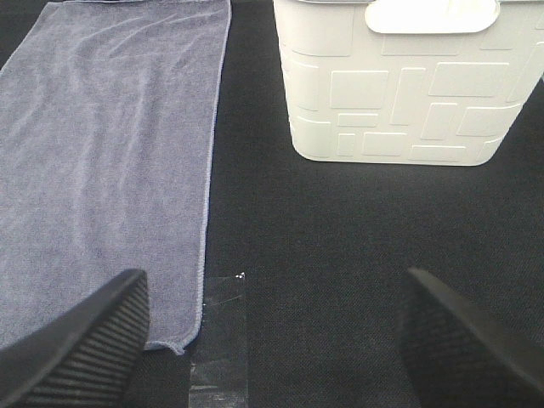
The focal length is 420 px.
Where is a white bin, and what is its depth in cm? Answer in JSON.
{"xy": [395, 81], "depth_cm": 34.1}
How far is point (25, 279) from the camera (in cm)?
37.1
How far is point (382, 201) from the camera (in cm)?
40.3
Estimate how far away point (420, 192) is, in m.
0.407
